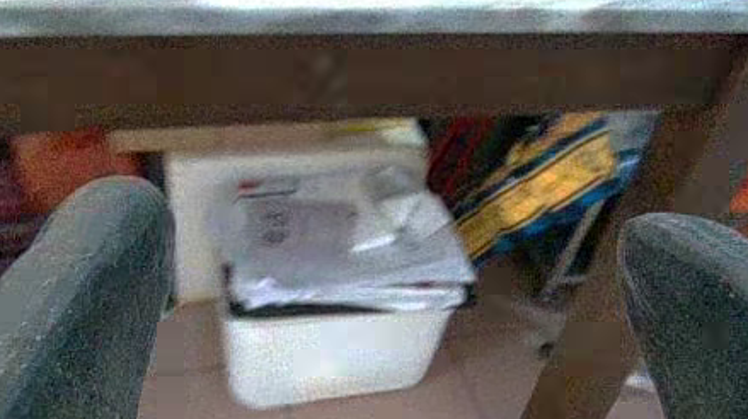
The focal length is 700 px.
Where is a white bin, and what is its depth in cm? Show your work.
Location: (285, 360)
Opposite edges: (225, 353), (431, 362)
Size in the image = √((431 - 225)² + (362 - 353)²) = 206 px
Actual size ≈ 28.8 cm
Distance = focal length · actual size / size in the image = 700 · 28.8 / 206 = 97.9 cm
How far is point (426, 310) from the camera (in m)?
0.872
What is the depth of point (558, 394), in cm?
79.4
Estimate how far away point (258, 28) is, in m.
0.332
